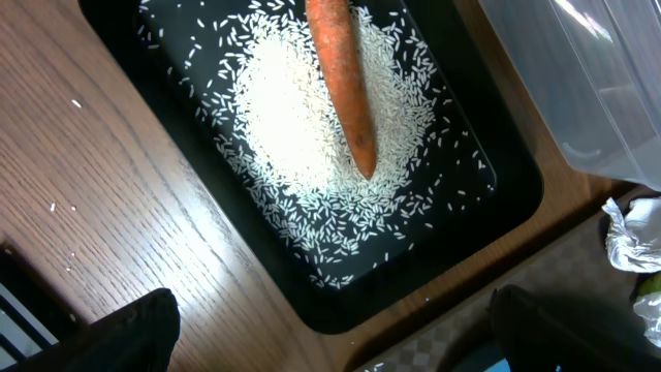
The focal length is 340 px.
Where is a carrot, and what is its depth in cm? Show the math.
Pixel: (328, 17)
Edge pixels: (329, 91), (363, 84)
Size in pixels = sqrt((363 - 329)^2 + (91 - 84)^2) = 35 px
Real size: about 2.3 cm
Distance = focal length * real size / size in pixels = 340 * 2.3 / 35 = 22.3 cm
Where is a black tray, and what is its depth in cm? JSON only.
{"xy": [334, 310], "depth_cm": 25.1}
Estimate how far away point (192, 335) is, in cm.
26.7
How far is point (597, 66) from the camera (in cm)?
17.8
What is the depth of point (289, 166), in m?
0.245
